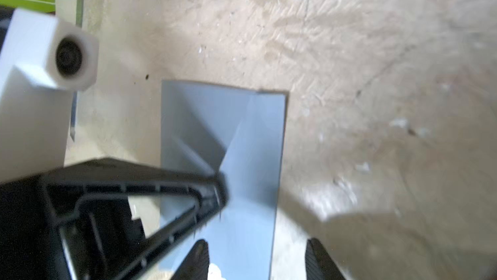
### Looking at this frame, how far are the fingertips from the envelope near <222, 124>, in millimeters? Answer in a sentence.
The envelope near <222, 124> lies roughly 66 mm from the fingertips.

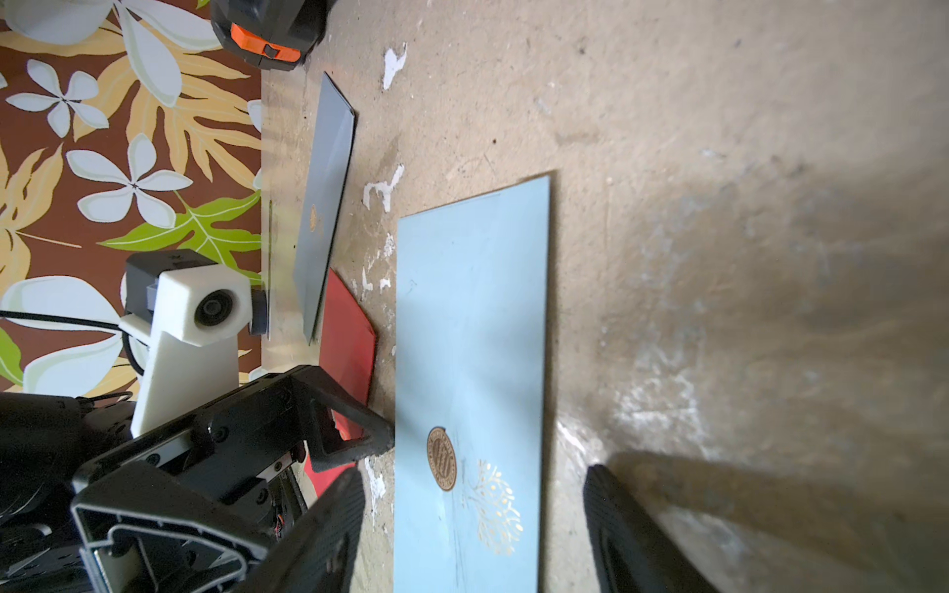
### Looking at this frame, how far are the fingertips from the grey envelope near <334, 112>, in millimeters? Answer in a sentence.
The grey envelope near <334, 112> lies roughly 289 mm from the fingertips.

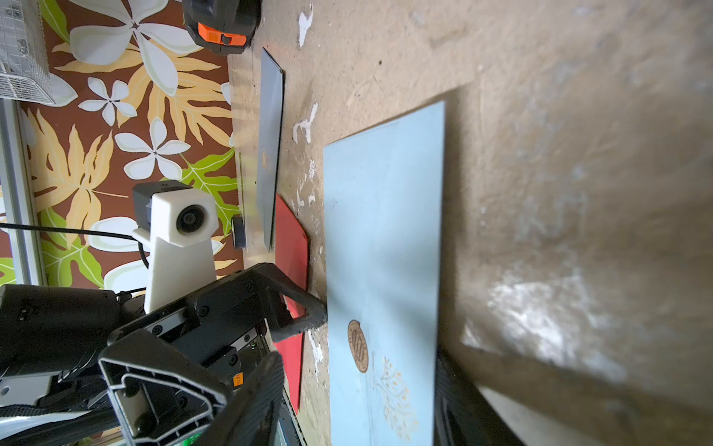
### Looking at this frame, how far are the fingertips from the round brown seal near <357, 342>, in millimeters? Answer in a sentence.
The round brown seal near <357, 342> lies roughly 75 mm from the fingertips.

